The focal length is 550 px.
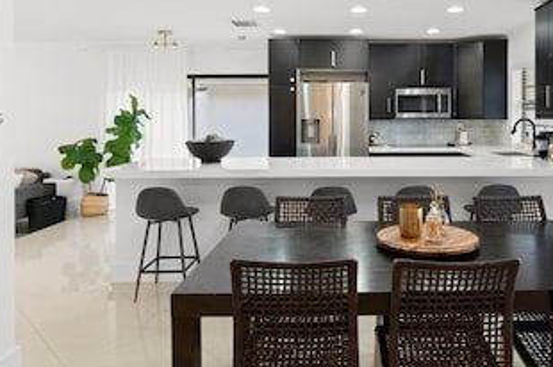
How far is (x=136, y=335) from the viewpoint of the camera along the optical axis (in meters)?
3.81

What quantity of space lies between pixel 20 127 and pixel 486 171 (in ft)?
21.7

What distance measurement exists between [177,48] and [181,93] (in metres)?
0.62

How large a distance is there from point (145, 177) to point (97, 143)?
3630 mm

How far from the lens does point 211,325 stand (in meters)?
4.00

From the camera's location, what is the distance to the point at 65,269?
5.47m

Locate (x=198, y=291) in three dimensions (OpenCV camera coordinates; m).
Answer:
(-0.26, 0.36, 2.01)

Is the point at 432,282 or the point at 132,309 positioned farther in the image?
the point at 132,309

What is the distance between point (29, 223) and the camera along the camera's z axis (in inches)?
282

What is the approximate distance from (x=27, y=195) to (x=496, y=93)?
19.8 feet

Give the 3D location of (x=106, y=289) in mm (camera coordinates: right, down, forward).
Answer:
(-1344, 831, 4820)

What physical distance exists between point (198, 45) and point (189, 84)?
0.57m

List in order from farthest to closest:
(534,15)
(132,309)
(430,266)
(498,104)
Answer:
(498,104) > (534,15) > (132,309) > (430,266)

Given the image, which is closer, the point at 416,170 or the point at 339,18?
the point at 416,170

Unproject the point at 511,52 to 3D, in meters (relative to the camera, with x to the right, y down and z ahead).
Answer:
(2.97, -1.65, 6.56)

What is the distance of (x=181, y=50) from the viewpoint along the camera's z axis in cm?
780

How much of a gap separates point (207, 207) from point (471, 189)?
2.28 m

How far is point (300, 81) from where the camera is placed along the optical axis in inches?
277

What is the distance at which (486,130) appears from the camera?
7.46 m

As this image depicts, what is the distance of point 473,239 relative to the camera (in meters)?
2.40

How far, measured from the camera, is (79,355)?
3552 mm

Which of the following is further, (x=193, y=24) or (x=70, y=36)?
(x=70, y=36)

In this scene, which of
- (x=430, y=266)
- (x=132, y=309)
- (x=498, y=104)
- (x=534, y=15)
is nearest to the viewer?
(x=430, y=266)
